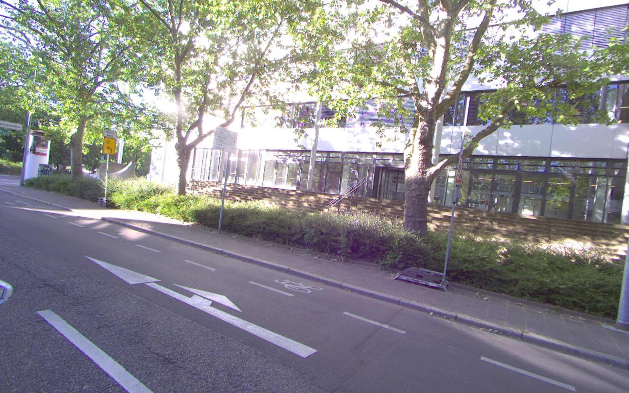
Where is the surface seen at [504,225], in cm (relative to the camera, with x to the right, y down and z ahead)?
(799, 83, 1375)

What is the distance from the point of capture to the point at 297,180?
2591 cm

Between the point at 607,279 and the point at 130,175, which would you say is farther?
the point at 130,175

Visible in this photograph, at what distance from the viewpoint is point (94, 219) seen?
470 inches

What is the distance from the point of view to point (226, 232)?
11.5 metres

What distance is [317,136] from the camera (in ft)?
67.2

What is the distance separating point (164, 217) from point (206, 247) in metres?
5.36

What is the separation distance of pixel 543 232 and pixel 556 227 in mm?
848

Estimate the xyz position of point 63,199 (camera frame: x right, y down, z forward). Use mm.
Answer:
(-13183, -290, 16886)

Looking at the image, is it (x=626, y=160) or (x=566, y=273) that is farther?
(x=626, y=160)

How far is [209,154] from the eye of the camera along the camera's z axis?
3290cm

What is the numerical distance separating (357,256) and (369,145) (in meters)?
15.1

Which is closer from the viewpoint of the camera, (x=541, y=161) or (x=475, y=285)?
(x=475, y=285)

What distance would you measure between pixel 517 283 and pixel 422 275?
2114 mm

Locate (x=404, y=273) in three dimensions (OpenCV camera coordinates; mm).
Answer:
(2021, 1508, 7370)

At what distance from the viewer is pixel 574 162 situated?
2008cm

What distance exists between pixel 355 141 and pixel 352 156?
1.71 metres

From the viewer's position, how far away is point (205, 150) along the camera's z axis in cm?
3400

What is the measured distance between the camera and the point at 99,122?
23801 mm

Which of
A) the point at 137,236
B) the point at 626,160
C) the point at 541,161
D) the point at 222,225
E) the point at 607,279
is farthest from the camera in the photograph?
the point at 541,161

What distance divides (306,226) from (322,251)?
888 mm

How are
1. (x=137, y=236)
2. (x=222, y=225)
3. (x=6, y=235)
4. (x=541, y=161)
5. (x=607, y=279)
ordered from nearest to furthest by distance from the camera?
(x=607, y=279) < (x=6, y=235) < (x=137, y=236) < (x=222, y=225) < (x=541, y=161)

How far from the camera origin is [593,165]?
18.6 metres
